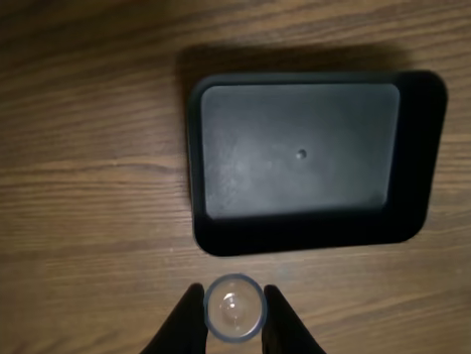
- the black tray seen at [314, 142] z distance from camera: 26.9cm.
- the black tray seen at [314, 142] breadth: 18.5cm.
